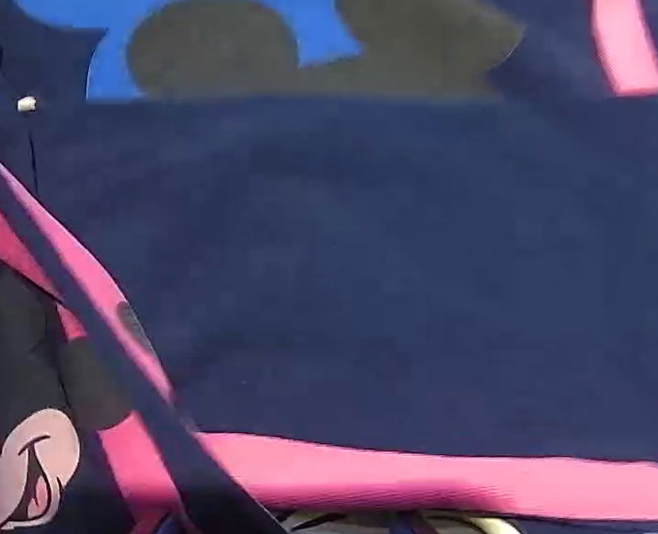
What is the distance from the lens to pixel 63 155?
18.1cm

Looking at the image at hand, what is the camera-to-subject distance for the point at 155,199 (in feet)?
0.57

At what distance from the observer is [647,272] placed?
18.1 cm

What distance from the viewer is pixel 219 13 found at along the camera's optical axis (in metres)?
0.20

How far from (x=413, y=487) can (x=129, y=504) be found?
0.212 ft

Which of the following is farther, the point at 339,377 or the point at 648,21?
the point at 648,21

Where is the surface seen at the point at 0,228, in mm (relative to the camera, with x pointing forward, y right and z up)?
(150, -77, 11)

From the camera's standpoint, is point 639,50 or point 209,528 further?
point 639,50

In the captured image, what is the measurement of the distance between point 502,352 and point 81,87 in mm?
139

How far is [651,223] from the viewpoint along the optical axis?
0.19m

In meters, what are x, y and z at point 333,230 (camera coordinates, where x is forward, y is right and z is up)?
(0.176, 0.001, 0.009)

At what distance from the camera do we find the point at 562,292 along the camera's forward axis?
177 mm

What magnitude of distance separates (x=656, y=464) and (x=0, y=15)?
23.6 centimetres

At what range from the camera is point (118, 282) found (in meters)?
0.17

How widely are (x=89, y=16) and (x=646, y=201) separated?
0.18 m

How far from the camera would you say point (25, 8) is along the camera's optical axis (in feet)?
0.65

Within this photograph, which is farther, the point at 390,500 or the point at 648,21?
the point at 648,21

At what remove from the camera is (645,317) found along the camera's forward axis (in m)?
0.18

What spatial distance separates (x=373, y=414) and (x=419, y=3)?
0.435 ft

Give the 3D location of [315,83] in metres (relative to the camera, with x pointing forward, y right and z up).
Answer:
(0.196, -0.003, 0.053)

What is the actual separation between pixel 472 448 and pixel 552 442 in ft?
0.07
